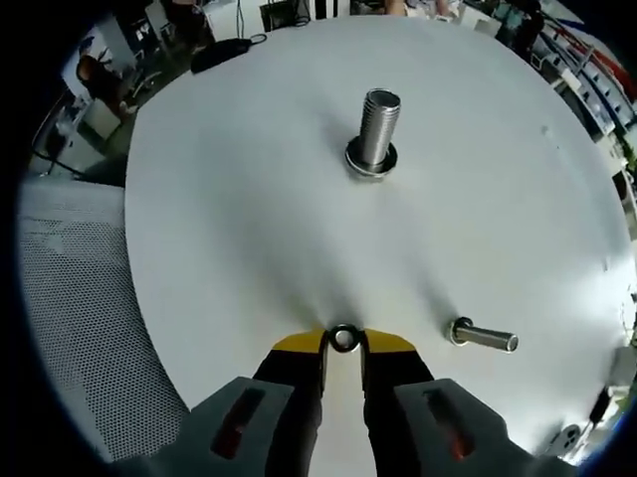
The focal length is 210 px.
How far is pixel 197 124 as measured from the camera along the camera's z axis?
170 millimetres

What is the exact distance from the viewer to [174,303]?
12.5 cm

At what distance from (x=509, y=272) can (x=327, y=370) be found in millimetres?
159

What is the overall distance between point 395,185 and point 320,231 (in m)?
0.064

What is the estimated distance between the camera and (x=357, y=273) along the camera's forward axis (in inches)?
5.15

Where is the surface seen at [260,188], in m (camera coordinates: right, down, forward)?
(-0.054, -0.038, 0.147)

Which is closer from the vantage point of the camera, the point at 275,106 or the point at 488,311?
the point at 488,311

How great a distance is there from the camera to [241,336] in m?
0.121

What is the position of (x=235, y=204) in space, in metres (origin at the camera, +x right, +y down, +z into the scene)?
(-0.073, -0.027, 0.144)

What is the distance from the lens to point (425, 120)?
0.165 m

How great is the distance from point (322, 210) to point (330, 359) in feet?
0.323

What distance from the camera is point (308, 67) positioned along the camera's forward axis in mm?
190

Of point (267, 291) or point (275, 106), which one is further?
point (275, 106)

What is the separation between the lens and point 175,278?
0.427 feet

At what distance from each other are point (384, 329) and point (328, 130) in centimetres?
15.7

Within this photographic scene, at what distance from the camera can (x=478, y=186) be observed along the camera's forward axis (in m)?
0.147

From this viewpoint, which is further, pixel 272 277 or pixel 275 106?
pixel 275 106

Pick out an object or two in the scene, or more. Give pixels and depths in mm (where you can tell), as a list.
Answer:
- threaded stud (379, 121): 94 mm
- white round table (249, 198): 145 mm
- small steel washer (344, 338): 119 mm
- mesh chair (80, 298)
- loose bolt (483, 336): 83 mm
